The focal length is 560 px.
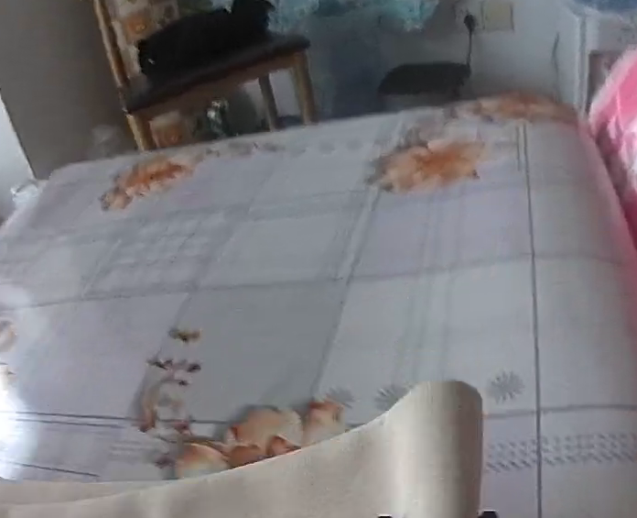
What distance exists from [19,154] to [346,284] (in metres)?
1.482

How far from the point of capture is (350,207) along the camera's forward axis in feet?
1.235

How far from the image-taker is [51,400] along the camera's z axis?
0.983ft

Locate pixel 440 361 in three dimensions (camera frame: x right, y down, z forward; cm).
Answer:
(5.3, 4.5, 23.9)

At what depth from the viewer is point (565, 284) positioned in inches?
9.91

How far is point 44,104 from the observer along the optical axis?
149.8 centimetres

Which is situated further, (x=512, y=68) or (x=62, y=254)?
(x=512, y=68)

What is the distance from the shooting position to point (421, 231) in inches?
12.96

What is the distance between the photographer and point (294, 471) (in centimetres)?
17.5

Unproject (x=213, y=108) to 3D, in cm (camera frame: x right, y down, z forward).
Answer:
(-34.1, -47.9, 171.9)

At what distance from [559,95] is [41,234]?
4.898 ft

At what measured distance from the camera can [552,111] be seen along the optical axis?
1.411 ft

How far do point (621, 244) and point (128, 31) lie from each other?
158.2 cm

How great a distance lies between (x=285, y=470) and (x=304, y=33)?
5.283 feet

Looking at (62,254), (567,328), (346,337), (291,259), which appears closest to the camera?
(567,328)

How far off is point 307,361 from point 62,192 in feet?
1.414

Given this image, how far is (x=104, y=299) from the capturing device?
0.368 meters

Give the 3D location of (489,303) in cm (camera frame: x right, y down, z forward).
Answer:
(8.1, 2.0, 25.8)

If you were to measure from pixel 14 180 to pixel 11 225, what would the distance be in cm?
113.8

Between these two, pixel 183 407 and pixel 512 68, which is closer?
pixel 183 407

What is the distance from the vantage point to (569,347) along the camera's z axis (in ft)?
0.718

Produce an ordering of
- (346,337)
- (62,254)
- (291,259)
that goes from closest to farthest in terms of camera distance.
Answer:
1. (346,337)
2. (291,259)
3. (62,254)

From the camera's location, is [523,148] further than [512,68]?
No
